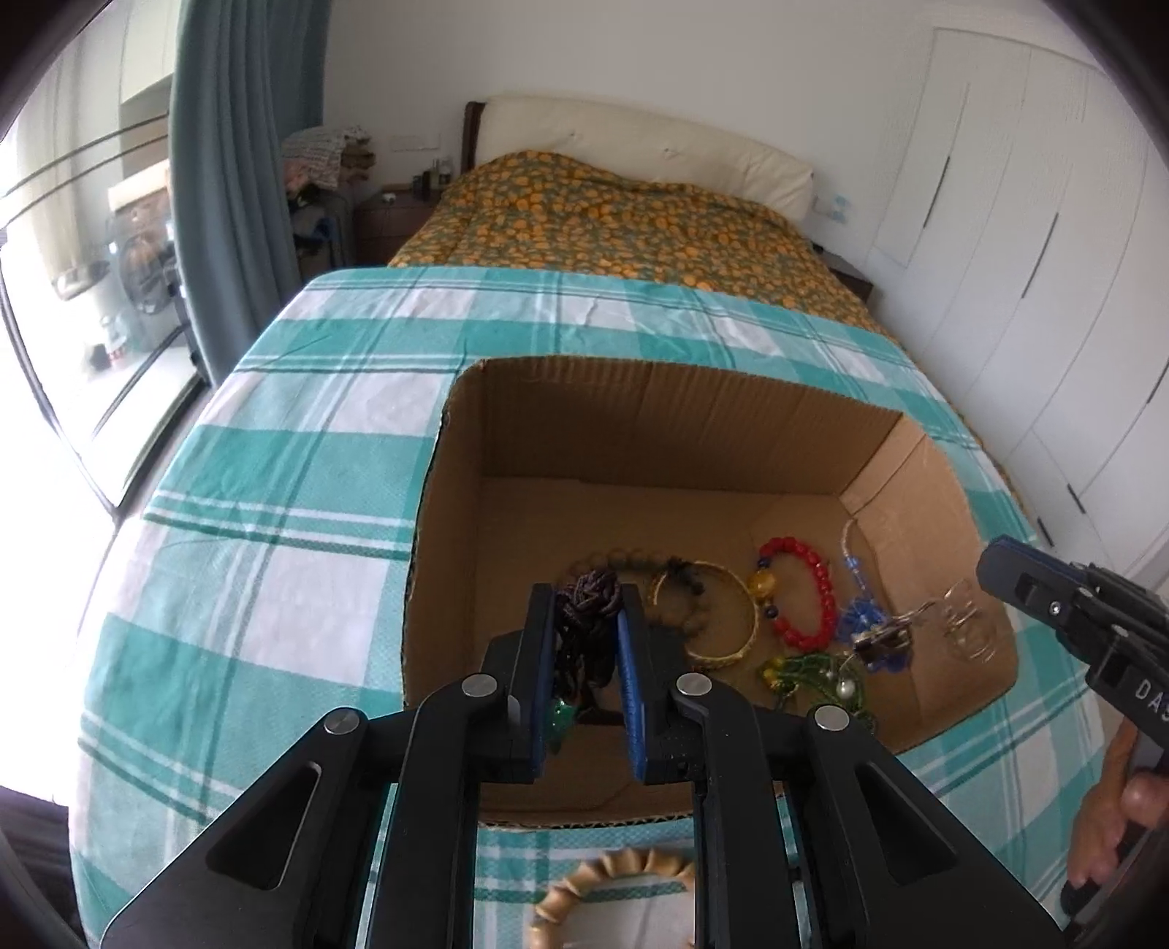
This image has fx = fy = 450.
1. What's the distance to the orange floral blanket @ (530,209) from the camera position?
The depth of the orange floral blanket @ (530,209) is 148.6 cm.
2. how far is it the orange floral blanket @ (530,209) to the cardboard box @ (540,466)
The actual distance between the orange floral blanket @ (530,209) and the cardboard box @ (540,466) is close to 160.5 cm.
